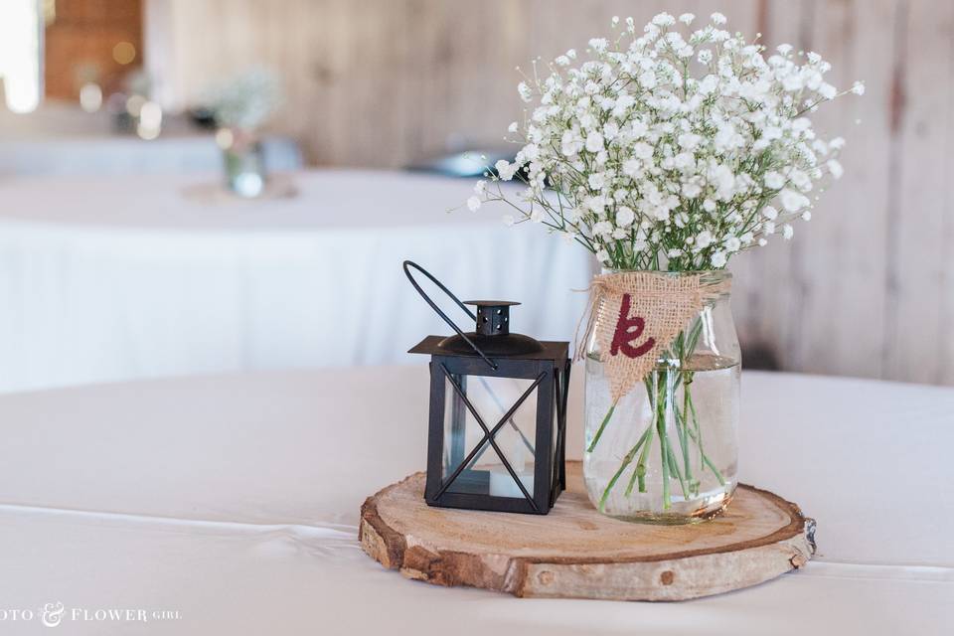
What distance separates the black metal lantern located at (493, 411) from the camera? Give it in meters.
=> approximately 1.127 m
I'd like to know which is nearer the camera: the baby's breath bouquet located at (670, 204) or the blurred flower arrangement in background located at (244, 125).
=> the baby's breath bouquet
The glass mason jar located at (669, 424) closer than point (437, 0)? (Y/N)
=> Y
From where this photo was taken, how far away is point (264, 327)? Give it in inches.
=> approximately 87.8 in
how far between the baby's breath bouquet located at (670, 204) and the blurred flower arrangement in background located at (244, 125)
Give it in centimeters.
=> approximately 278.7 cm
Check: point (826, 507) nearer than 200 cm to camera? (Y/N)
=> Y
